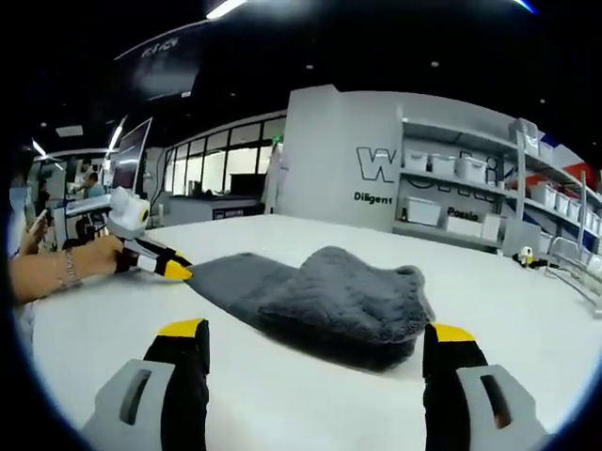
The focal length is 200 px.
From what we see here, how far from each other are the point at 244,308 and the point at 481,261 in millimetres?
807

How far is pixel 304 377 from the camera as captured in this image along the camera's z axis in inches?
5.69

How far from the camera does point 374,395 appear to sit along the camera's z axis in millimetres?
124

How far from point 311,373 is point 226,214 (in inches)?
96.99

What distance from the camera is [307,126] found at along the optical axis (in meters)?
2.622

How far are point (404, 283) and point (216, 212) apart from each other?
7.773ft

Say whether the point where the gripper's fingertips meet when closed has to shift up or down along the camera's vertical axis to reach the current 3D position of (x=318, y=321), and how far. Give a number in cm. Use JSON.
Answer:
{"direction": "down", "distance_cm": 2.7}

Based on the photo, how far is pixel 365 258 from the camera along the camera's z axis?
518 mm

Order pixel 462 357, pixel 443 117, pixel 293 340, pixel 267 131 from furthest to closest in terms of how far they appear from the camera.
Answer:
pixel 267 131 > pixel 443 117 > pixel 293 340 > pixel 462 357

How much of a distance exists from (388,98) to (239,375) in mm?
3137

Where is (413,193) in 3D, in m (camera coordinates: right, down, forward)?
(1.304, -0.536, 2.301)

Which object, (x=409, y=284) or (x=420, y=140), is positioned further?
(x=420, y=140)

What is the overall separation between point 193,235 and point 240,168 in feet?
12.938

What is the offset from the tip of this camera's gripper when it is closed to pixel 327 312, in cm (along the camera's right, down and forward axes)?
(0.4, 1.9, 5.2)

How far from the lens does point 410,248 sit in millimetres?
675

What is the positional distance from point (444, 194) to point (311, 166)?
1.865 m

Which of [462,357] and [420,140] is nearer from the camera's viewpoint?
[462,357]

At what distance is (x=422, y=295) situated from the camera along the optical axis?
177 millimetres

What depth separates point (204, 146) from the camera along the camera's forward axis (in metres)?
4.364

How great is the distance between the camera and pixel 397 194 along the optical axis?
1.837 meters

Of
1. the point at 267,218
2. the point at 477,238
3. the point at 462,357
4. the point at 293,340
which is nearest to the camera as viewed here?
the point at 462,357

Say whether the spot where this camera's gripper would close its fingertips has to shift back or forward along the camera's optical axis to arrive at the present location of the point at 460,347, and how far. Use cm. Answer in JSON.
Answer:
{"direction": "back", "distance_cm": 6.3}

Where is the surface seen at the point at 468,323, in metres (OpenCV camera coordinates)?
(0.242, 0.138, 0.213)

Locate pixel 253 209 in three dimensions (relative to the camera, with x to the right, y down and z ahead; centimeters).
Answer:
(-82.8, -36.0, 271.2)

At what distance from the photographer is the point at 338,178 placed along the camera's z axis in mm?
2670

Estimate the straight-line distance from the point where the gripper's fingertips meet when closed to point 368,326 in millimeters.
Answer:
57

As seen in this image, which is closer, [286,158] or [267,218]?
[267,218]
